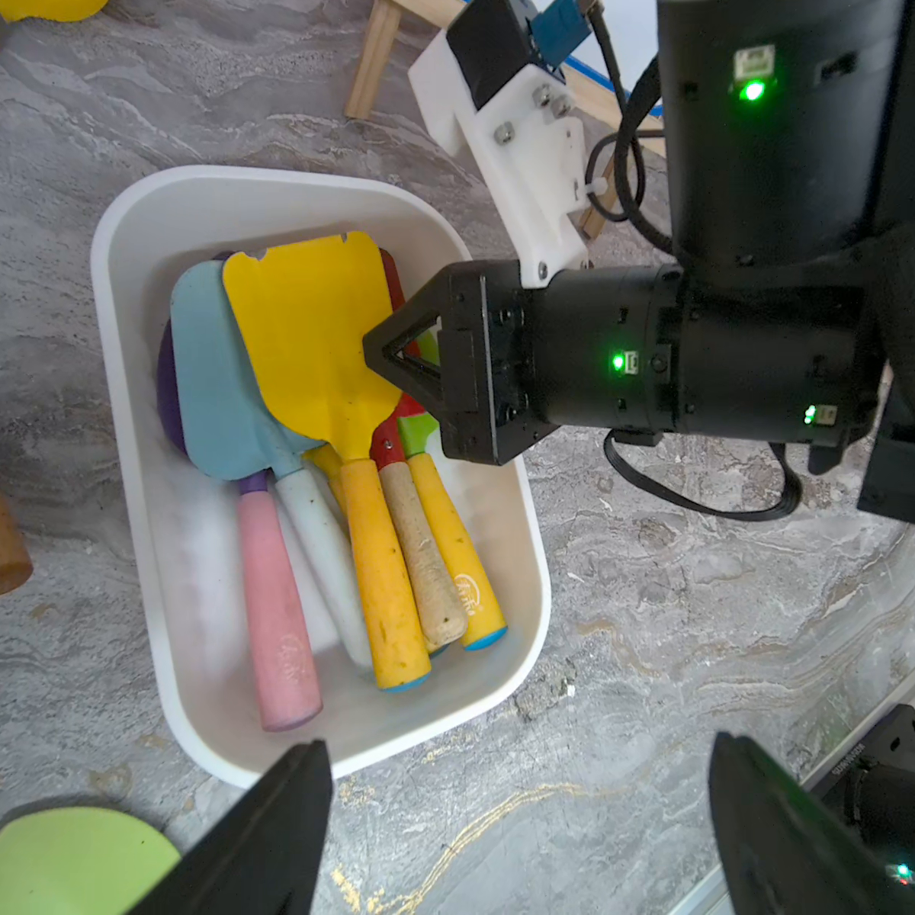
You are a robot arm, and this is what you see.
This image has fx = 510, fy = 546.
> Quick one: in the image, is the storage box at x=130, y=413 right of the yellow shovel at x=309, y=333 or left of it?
Left
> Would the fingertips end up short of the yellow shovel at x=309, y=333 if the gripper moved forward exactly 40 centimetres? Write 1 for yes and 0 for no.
0
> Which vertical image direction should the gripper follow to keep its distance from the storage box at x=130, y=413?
Down
